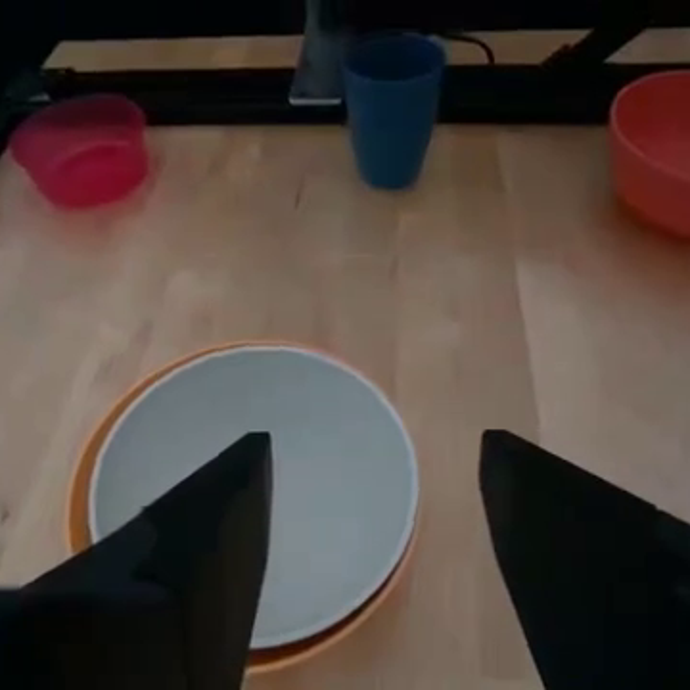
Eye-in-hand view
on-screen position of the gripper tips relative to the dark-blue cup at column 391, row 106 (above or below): below
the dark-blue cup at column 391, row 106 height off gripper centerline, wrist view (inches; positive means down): -3
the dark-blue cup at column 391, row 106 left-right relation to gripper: right
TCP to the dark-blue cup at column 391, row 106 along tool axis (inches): 16
